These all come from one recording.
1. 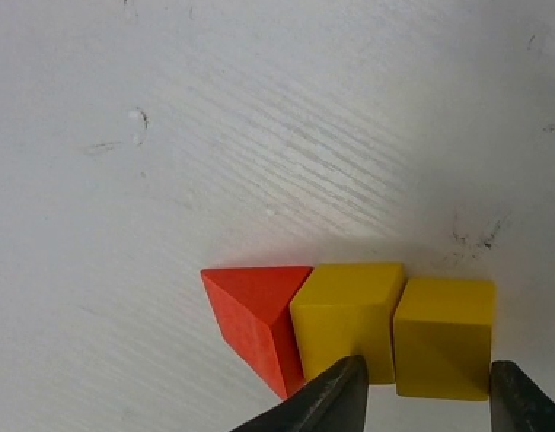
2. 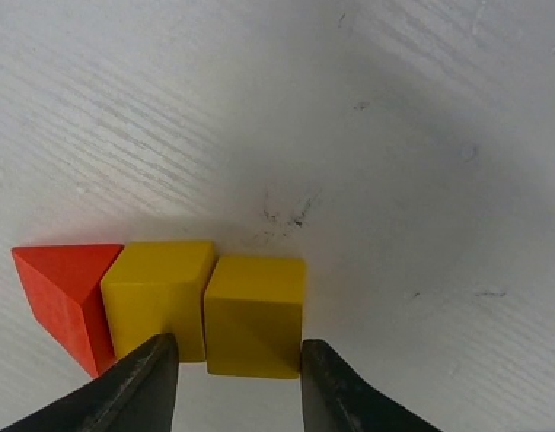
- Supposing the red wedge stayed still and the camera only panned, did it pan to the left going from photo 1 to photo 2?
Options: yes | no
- no
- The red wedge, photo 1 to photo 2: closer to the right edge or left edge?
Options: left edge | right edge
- left edge
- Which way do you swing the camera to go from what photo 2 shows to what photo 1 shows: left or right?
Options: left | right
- left
